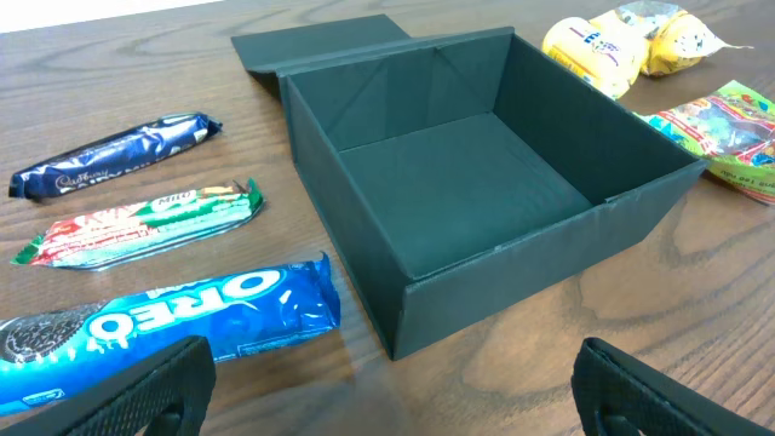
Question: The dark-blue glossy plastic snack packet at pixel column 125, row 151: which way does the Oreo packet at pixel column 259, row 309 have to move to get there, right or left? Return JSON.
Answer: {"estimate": "left"}

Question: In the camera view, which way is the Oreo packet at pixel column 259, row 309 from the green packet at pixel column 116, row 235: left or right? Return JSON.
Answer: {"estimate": "right"}

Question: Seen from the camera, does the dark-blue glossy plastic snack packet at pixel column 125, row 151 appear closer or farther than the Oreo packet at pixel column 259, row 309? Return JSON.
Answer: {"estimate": "farther"}

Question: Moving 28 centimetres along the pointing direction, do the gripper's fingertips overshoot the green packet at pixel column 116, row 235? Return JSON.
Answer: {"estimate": true}

